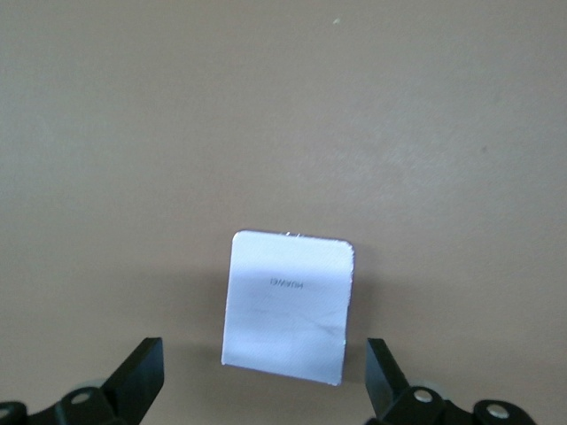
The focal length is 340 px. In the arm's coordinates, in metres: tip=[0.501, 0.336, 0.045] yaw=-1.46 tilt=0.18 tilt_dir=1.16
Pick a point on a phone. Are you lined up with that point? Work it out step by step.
Phone: at (289, 306)
Where the gripper would land: (279, 320)
Error right in the image: about 0.006 m
Error up in the image: about 0.008 m
Image right, in the arm's axes = (cos(yaw), sin(yaw)) = (cos(-1.46), sin(-1.46)) = (0.111, -0.994)
Image up, in the arm's axes = (-sin(yaw), cos(yaw)) = (0.994, 0.111)
Move = error right * image right + error up * image up = 0.006 * (0.111, -0.994) + 0.008 * (0.994, 0.111) = (0.009, -0.005) m
Target = tip + move = (0.501, 0.336) + (0.009, -0.005) = (0.510, 0.331) m
Length of the move = sqrt(0.009^2 + (-0.005)^2) = 0.010 m
Lined up (within 0.02 m)? 0.010 < 0.02, so yes
